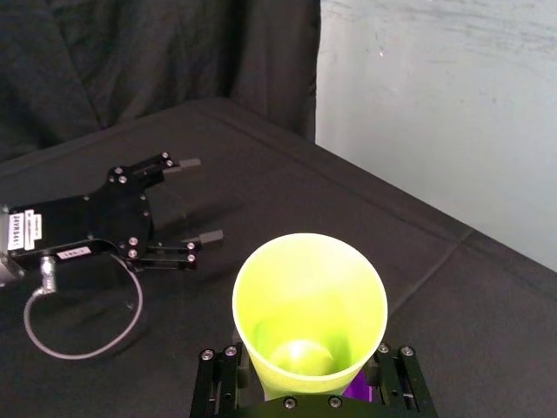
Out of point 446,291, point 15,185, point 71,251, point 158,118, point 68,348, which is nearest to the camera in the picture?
point 71,251

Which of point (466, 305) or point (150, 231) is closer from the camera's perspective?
point (150, 231)

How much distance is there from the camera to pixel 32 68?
1.807 feet

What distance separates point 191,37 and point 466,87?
0.524 m

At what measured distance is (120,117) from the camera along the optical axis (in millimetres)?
673

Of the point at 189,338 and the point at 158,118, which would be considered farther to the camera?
the point at 158,118

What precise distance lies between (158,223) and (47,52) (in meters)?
0.369

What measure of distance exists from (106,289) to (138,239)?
0.145 meters

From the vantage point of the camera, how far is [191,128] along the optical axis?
0.641 m

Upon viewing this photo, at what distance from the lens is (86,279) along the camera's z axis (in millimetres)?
374

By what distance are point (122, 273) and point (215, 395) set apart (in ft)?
0.935

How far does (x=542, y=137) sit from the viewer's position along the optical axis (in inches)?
21.42

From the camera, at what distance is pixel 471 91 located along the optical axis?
601 millimetres

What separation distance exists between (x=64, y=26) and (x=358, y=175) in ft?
1.724

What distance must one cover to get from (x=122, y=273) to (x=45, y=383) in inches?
4.75

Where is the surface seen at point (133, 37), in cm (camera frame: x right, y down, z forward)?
(-26.7, -32.0, 61.2)

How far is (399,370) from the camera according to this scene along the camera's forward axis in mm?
147

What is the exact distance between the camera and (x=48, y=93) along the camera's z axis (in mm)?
580

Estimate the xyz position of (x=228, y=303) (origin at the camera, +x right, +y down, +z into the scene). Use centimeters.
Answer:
(-5.4, 9.0, 34.8)

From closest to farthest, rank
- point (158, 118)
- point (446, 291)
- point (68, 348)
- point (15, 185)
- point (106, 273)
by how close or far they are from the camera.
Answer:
point (68, 348) → point (446, 291) → point (106, 273) → point (15, 185) → point (158, 118)

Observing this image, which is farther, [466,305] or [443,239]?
[443,239]

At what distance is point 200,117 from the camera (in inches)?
26.61

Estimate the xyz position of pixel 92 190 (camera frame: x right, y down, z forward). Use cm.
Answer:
(-27.9, -3.6, 50.3)
